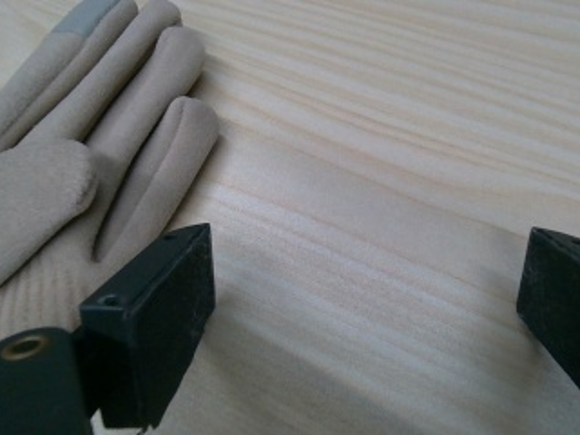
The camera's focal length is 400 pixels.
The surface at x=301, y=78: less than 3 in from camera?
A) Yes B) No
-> B
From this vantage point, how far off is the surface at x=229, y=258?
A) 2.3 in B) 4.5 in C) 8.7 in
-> B
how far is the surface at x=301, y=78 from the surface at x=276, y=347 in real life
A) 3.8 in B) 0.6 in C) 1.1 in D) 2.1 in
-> A
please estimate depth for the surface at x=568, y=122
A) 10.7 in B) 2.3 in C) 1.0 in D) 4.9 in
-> D
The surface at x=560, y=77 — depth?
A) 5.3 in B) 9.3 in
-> A
